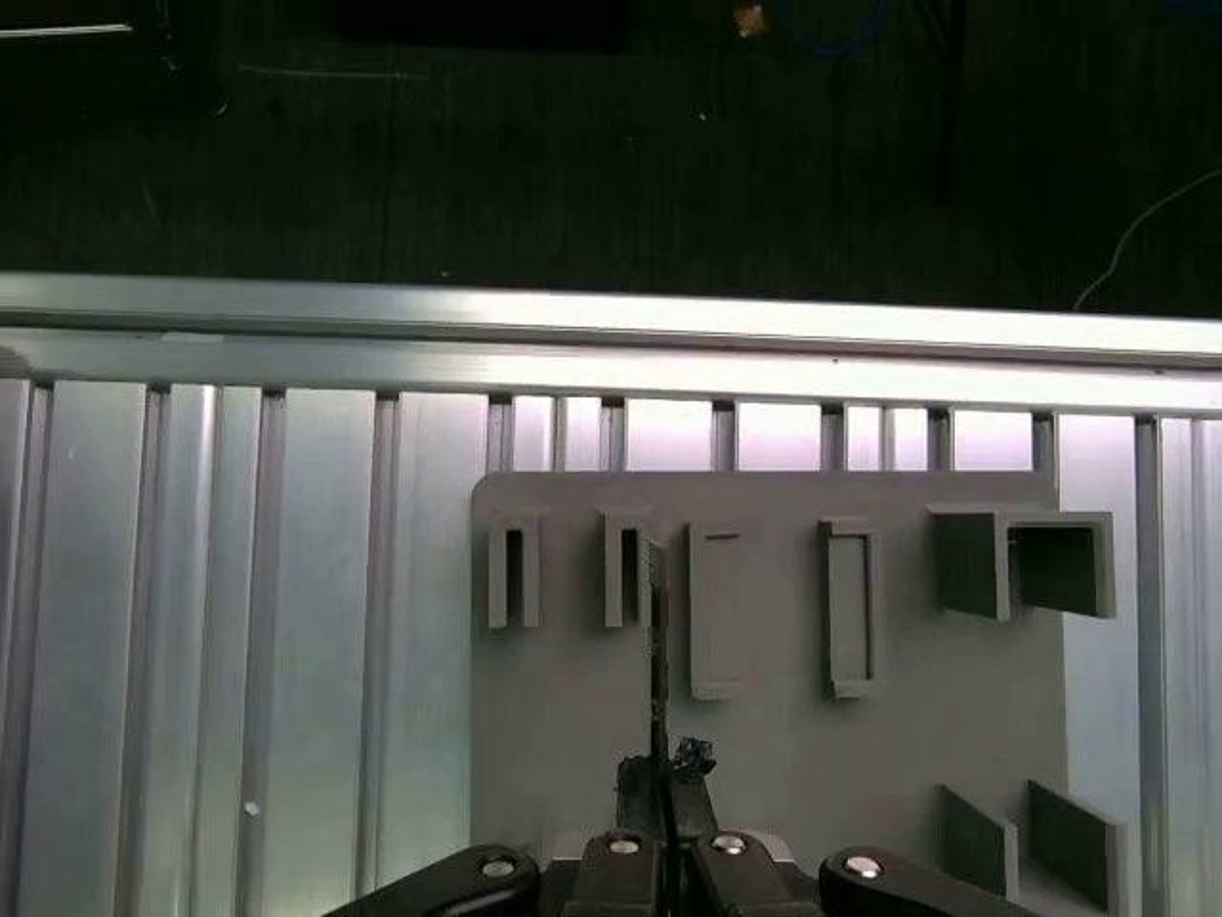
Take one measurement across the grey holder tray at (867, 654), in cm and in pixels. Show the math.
Physical size ≈ 20.7 cm
Opposite edges: (472, 694), (1062, 694)
Apparent size = 1062 - 472 = 590 px
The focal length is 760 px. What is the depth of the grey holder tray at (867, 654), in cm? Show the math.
Distance from the camera = focal length × physical size / apparent size = 760 × 20.7 / 590 = 26.7 cm
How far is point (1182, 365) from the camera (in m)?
0.285
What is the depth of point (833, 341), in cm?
27.3
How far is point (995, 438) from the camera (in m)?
0.275
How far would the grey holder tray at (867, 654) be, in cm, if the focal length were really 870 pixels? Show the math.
Distance from the camera = focal length × physical size / apparent size = 870 × 20.7 / 590 = 30.5 cm
